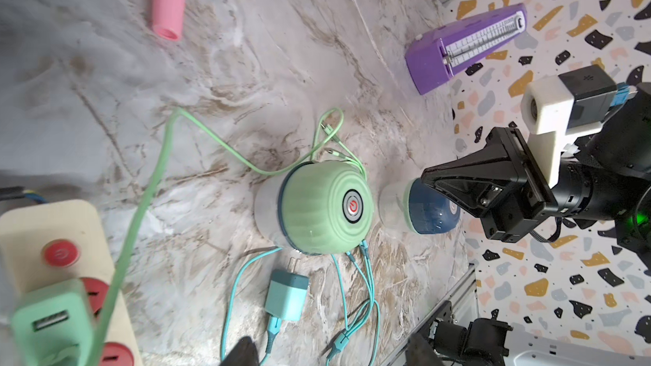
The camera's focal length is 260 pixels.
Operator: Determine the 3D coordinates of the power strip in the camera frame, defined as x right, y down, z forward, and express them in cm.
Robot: (-18.5, 1.6, 16.0)
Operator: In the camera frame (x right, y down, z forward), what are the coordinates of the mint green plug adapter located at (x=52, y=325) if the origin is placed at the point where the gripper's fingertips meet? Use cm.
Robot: (-14.2, 0.9, 3.8)
